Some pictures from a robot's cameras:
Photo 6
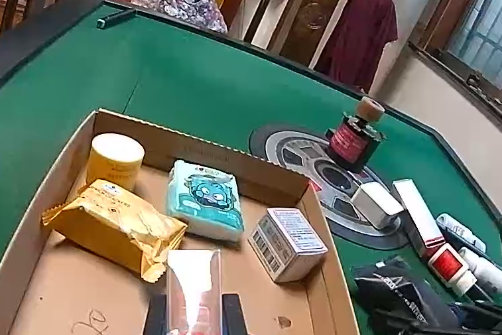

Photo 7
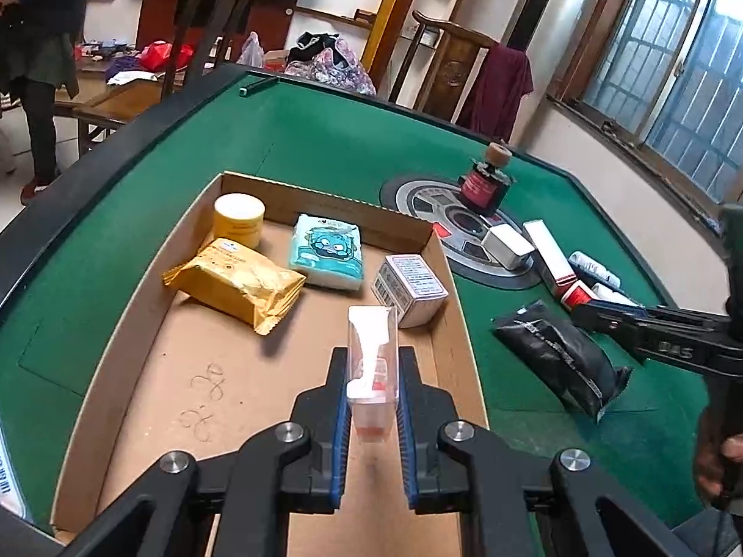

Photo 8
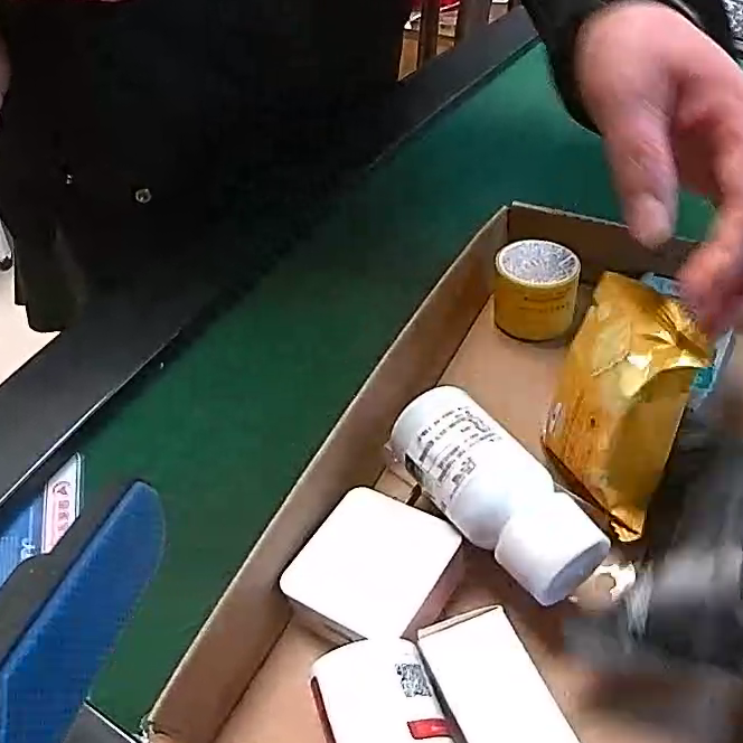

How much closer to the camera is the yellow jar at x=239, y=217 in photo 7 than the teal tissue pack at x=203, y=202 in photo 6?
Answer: 4.0 cm
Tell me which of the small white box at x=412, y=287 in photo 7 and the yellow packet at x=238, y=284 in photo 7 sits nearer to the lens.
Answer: The yellow packet
